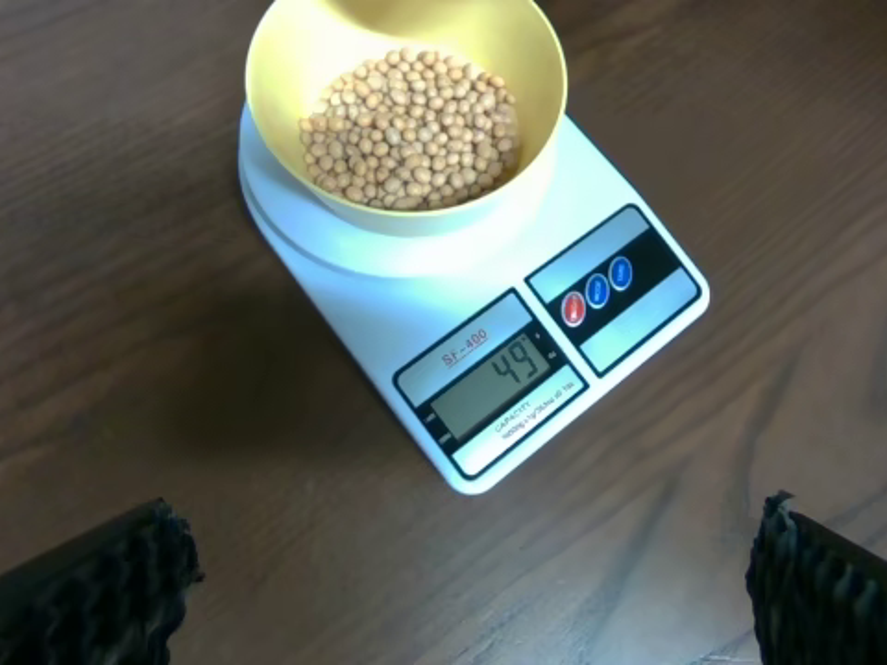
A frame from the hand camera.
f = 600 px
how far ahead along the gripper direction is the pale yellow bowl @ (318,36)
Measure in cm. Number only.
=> 20.3
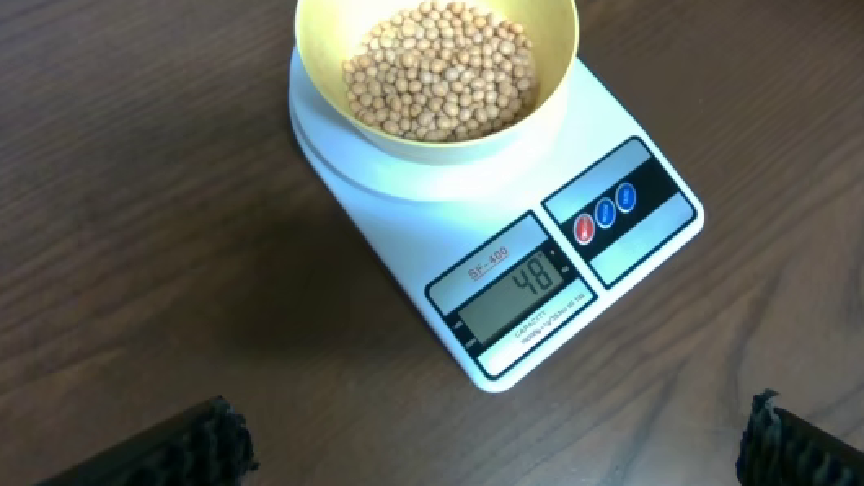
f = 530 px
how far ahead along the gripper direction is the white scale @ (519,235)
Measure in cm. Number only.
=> 16.9
